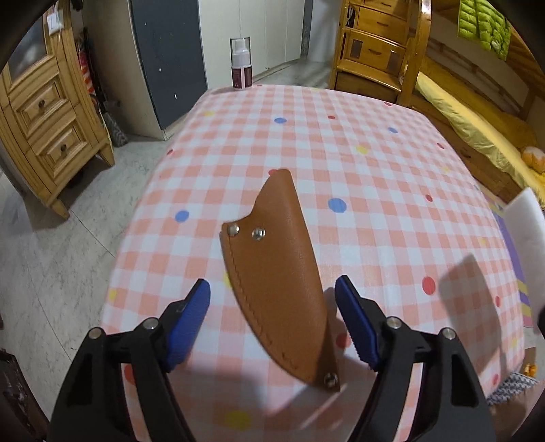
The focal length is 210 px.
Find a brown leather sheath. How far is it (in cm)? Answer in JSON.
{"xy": [269, 258], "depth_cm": 11.9}
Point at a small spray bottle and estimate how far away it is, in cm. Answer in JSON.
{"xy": [241, 58], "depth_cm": 24.3}
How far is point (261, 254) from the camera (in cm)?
12.2
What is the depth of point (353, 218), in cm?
15.2
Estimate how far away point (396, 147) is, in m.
0.213
